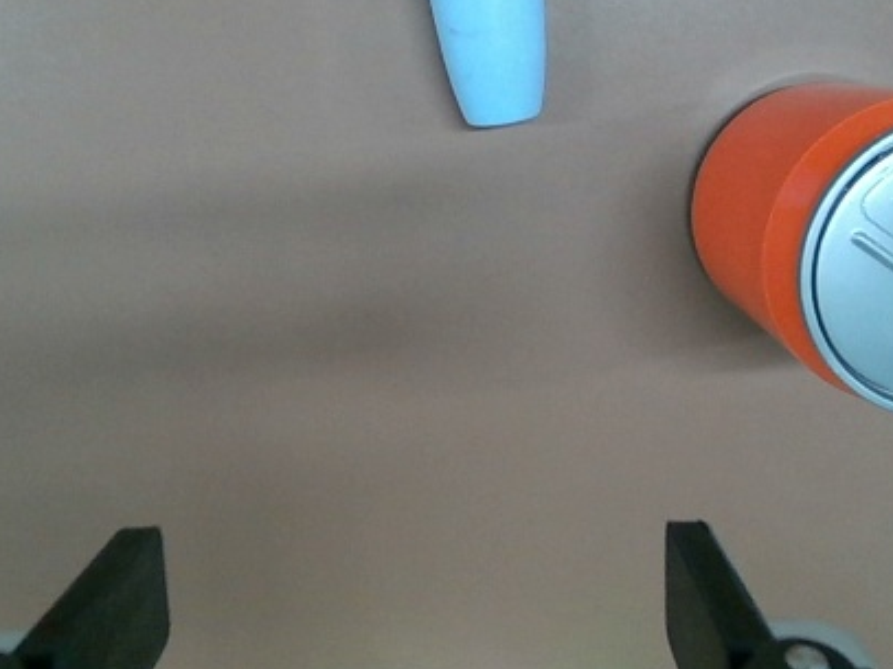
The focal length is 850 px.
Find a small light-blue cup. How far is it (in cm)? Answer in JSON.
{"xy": [488, 40], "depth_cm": 55.3}
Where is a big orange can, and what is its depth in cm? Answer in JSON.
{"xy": [764, 211], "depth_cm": 48.5}
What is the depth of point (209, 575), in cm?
70.3
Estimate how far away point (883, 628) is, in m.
0.702
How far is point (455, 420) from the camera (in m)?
0.672
